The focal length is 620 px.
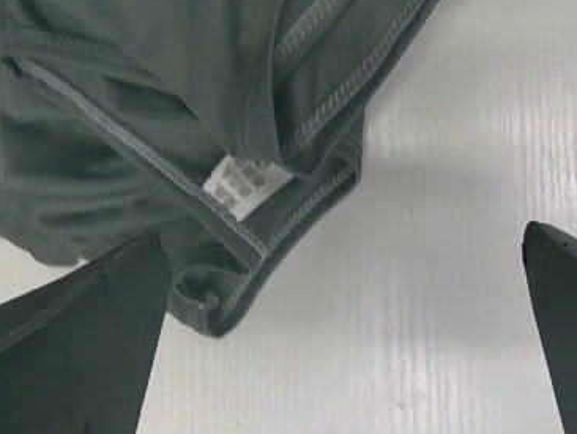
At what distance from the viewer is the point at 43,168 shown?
9.81 inches

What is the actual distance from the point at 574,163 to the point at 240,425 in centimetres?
18.3

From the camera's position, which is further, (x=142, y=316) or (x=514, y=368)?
(x=514, y=368)

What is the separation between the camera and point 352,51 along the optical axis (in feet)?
0.744

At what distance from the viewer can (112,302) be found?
0.120 meters

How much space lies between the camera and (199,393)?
288 millimetres

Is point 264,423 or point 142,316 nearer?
point 142,316

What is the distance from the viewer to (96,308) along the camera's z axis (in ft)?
0.370

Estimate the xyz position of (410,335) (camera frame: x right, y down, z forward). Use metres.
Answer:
(0.052, 0.050, 0.262)

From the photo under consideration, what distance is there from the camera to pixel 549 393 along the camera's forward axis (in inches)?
9.84

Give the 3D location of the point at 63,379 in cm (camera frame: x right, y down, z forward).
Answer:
(-3.4, 2.5, 10.1)

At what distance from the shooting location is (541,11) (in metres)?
0.234

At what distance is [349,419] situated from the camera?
0.272m

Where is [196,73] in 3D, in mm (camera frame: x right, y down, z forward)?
(-33, -52, 224)

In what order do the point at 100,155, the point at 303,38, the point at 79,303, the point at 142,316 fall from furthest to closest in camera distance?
1. the point at 100,155
2. the point at 303,38
3. the point at 142,316
4. the point at 79,303

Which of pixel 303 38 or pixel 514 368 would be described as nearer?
pixel 303 38

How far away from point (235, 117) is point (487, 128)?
0.102 meters

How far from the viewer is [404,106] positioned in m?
0.251

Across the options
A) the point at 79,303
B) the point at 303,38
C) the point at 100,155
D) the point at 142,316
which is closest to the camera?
the point at 79,303

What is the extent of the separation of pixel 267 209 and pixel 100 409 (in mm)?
134

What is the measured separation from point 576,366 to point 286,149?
14.1 centimetres

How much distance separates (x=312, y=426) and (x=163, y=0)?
0.611ft

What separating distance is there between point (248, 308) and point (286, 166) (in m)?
0.078
